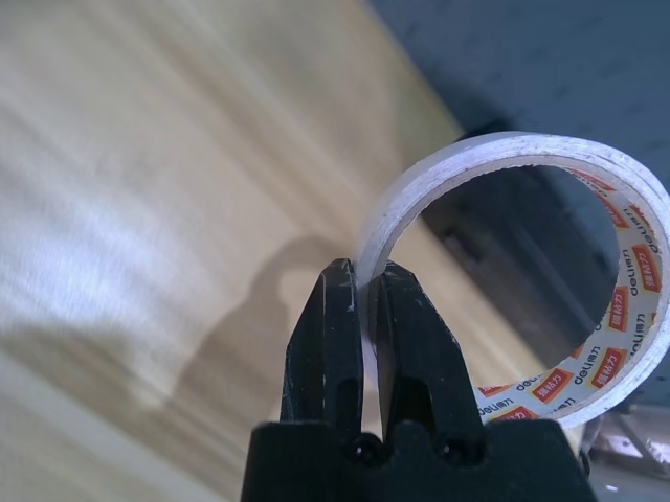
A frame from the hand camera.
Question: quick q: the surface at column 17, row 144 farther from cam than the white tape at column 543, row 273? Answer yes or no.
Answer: No

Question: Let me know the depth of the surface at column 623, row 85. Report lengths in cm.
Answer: 20.3

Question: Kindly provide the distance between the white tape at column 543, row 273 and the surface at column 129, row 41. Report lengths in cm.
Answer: 23.1

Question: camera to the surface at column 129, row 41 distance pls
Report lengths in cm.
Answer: 16.1

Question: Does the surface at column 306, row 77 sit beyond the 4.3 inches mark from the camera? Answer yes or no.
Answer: Yes

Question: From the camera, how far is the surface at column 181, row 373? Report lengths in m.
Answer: 0.146

